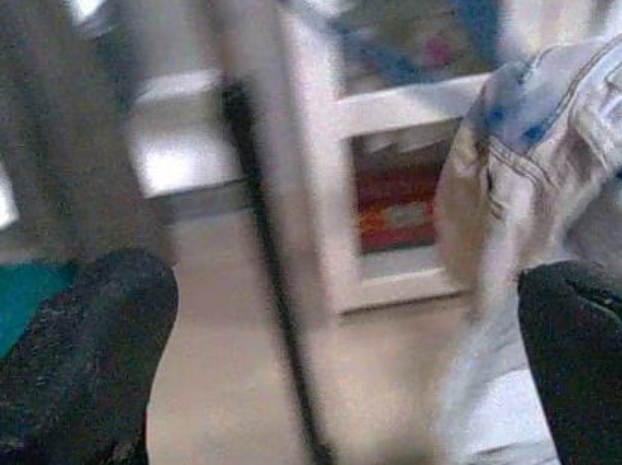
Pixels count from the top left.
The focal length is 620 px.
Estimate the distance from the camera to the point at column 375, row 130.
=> 88 centimetres
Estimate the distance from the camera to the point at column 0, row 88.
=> 97 centimetres
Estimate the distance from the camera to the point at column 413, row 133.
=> 93 centimetres
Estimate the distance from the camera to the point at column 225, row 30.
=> 38 centimetres
